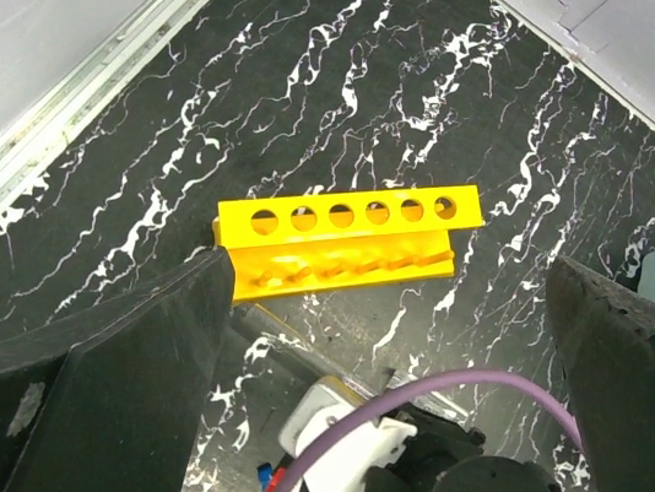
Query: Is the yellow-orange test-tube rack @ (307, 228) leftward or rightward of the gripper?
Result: In this image, the yellow-orange test-tube rack sits on the gripper's left.
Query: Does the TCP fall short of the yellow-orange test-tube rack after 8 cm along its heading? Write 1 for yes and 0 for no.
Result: 1
